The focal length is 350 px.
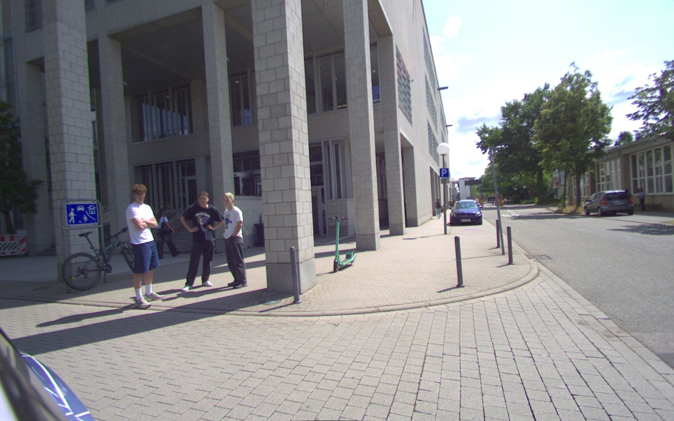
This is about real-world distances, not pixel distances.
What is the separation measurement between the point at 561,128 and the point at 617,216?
10444mm

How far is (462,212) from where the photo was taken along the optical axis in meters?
20.5

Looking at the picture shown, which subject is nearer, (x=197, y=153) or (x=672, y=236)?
(x=672, y=236)

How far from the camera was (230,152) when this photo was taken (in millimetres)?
13222

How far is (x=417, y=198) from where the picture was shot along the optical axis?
21.8 metres

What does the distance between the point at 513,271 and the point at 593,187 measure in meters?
35.5

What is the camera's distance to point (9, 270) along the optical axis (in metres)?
10.8

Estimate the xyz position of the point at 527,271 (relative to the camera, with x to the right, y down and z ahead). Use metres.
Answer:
(3.77, 1.17, 6.76)

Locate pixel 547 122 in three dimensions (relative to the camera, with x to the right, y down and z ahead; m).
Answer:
(16.94, -6.61, 27.45)

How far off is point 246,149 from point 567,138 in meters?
24.2

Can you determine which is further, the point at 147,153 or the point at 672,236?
the point at 147,153

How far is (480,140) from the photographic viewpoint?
59396mm

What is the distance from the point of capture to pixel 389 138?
15.9 m

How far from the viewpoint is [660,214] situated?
1938cm

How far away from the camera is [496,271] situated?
6989 mm

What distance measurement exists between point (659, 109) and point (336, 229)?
17.5 metres

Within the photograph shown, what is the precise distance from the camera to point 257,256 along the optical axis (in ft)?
32.9

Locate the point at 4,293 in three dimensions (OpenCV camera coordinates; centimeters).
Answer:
(-661, 166, 708)

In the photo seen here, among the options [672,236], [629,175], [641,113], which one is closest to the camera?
[672,236]

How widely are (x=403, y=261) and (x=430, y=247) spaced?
2.80 m

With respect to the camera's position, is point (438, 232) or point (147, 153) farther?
point (147, 153)

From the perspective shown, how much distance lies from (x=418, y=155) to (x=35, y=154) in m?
21.1

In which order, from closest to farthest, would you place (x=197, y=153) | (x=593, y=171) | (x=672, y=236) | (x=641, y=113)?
(x=672, y=236)
(x=641, y=113)
(x=197, y=153)
(x=593, y=171)
